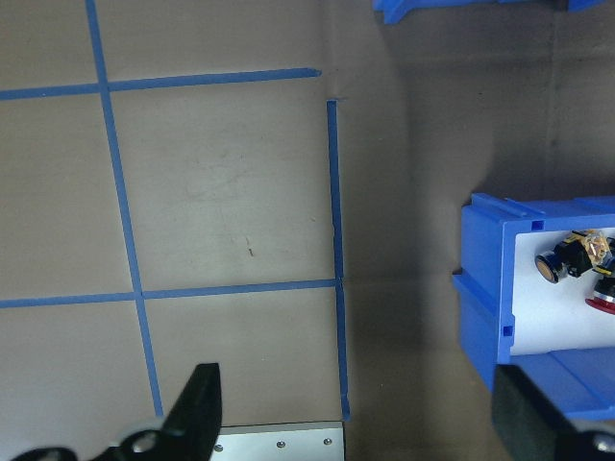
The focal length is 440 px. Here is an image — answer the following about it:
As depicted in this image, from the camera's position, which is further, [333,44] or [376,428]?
[376,428]

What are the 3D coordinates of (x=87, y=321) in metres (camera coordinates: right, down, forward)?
(-0.273, 0.110, 0.542)

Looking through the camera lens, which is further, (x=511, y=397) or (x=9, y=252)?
(x=9, y=252)

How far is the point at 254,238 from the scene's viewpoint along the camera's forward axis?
1.700 feet

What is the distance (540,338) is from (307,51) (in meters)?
0.42

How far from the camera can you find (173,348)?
1.810ft

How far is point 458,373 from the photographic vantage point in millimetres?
563

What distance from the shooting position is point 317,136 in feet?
1.61

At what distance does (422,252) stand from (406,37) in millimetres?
237

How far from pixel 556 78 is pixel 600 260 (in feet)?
0.66

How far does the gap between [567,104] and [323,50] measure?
0.892 ft

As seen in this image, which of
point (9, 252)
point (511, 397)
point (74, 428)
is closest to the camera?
point (511, 397)

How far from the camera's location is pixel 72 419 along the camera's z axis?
0.57 metres

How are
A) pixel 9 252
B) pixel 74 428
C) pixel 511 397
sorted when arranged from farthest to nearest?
pixel 74 428 → pixel 9 252 → pixel 511 397

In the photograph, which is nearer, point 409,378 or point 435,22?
point 435,22

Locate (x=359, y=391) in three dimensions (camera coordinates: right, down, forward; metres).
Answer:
(0.062, 0.206, 0.569)

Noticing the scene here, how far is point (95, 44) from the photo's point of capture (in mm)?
465

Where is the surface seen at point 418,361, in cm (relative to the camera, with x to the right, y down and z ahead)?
(13.4, 16.5, 55.9)

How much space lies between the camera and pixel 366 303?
0.54m

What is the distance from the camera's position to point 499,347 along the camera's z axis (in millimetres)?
399

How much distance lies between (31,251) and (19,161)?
10.4 cm

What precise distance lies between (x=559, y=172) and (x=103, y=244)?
0.53 meters

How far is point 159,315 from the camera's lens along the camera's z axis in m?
0.54
